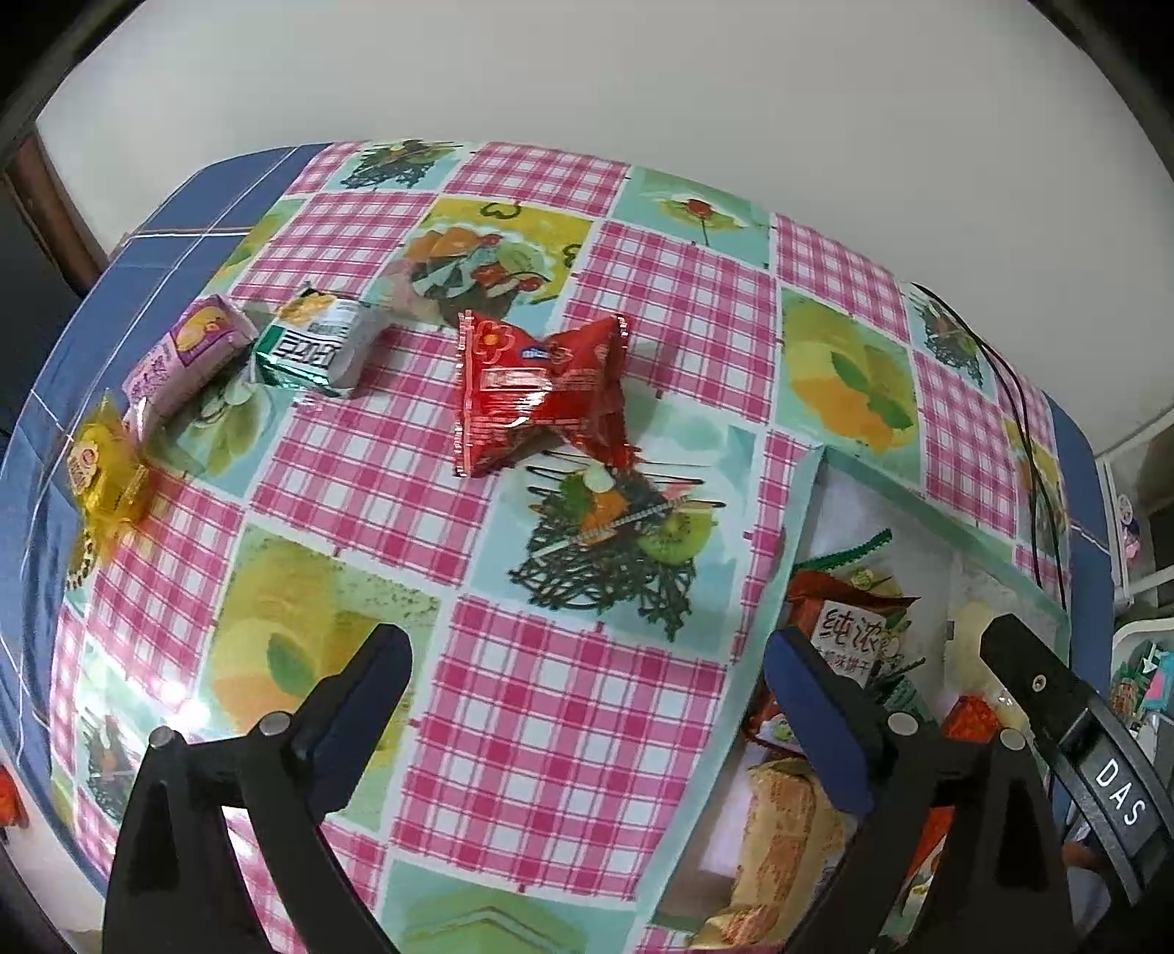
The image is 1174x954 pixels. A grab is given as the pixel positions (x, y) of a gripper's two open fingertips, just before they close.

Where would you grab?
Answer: [[444, 399], [639, 398]]

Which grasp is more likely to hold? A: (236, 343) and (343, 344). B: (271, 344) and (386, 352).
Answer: B

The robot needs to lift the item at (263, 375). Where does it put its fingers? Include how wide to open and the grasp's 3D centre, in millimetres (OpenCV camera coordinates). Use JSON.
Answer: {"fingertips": [[301, 421], [355, 291]], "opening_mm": 88, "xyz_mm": [-140, -84, 207]}

